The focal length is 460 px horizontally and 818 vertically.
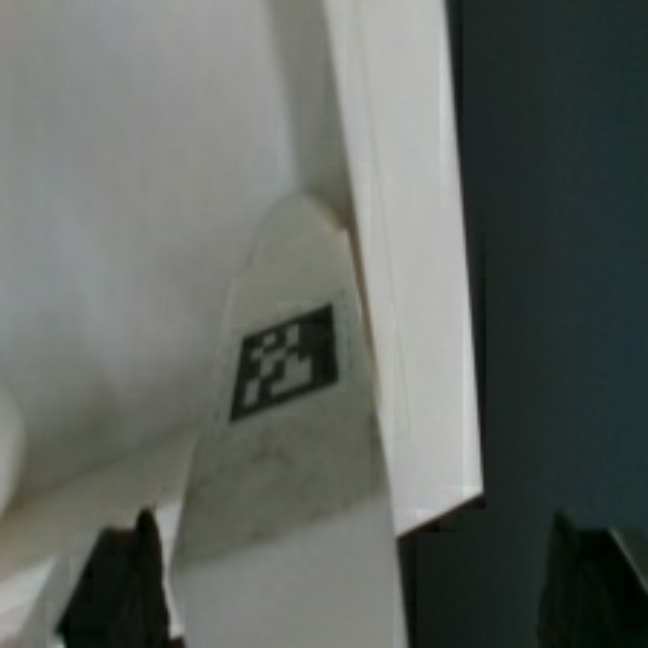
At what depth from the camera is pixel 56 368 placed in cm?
15.1

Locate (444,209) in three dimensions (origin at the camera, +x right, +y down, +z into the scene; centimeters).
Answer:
(3.1, -1.7, 12.3)

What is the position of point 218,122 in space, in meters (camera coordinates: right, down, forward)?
(-0.033, -0.033, 0.139)

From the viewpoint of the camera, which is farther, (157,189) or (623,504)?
(623,504)

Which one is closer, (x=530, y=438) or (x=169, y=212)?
(x=169, y=212)

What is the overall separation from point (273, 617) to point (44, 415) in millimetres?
124

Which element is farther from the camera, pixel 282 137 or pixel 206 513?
pixel 282 137

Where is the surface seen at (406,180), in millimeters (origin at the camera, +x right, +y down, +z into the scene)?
(21, -21, 121)

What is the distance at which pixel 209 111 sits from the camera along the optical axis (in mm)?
138

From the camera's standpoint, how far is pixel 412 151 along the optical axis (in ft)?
0.391

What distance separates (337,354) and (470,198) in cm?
8.3

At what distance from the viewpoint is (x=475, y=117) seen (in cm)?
14.6

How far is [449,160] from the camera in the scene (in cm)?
12.0

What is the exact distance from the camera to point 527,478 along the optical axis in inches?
7.02

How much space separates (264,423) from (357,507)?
2.2cm

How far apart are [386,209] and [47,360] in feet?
0.373

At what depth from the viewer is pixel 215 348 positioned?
0.154 m

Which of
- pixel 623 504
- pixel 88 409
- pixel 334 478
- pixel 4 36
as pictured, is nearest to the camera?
pixel 334 478

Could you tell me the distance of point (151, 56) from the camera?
0.436 ft

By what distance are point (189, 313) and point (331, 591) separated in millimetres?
99

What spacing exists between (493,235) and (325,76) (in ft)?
0.211

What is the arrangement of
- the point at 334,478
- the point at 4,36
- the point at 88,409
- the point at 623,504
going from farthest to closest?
the point at 623,504 > the point at 88,409 > the point at 4,36 > the point at 334,478

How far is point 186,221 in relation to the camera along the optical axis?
0.144m
